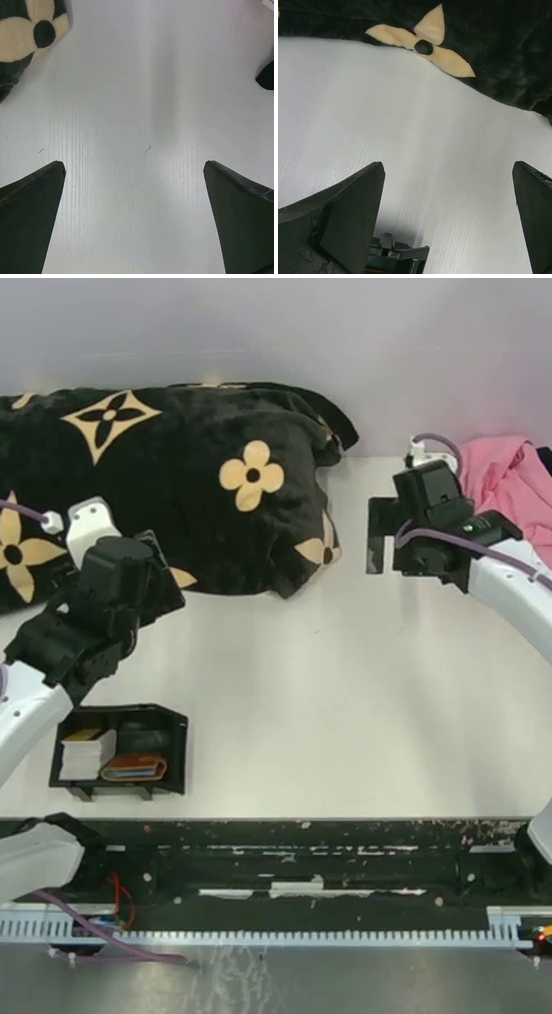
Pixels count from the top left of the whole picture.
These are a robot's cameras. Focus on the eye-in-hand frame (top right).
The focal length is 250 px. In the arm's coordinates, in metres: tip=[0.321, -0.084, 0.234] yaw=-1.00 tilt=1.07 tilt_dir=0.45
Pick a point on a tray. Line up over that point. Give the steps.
Tray: at (399, 257)
Going straight down, the gripper lands at: (418, 175)
Gap right in the image ≈ -0.026 m
Gap up in the image ≈ -0.090 m
Image right, in the arm's axes = (cos(yaw), sin(yaw)) = (cos(-1.00), sin(-1.00)) = (0.540, -0.841)
Image up, in the arm's axes = (-sin(yaw), cos(yaw)) = (0.841, 0.540)
Move = gap right × image right + gap up × image up = -0.026 × (0.540, -0.841) + (-0.090) × (0.841, 0.540) = (-0.090, -0.027) m
Target = tip + move = (0.321, -0.084) + (-0.090, -0.027) = (0.231, -0.111) m
Distance to move = √((-0.090)² + (-0.027)²) = 0.094 m
Lined up to begin with (within 0.02 m)? 0.094 ≥ 0.02, so no
